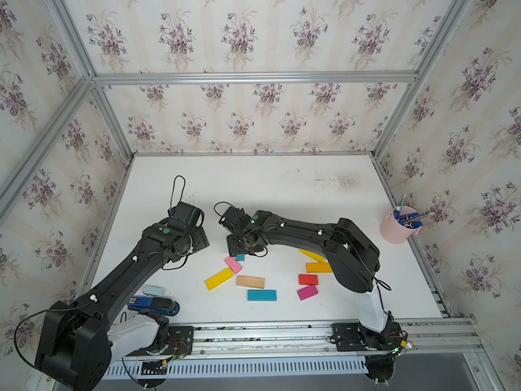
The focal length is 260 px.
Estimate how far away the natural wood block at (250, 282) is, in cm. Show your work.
True span ≈ 9.4 cm
Opposite edges: (236, 280), (264, 283)
Span in the image = √((264 - 236)² + (283 - 280)²) = 28 px
Distance from the camera = focal length × true span / span in the image = 260 × 9.4 / 28 = 87.3 cm
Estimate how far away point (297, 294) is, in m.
0.835
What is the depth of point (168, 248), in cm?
55.7
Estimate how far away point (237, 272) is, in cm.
86.7
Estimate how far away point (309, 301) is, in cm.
82.3
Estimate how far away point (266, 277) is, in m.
0.868
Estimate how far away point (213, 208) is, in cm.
75.0
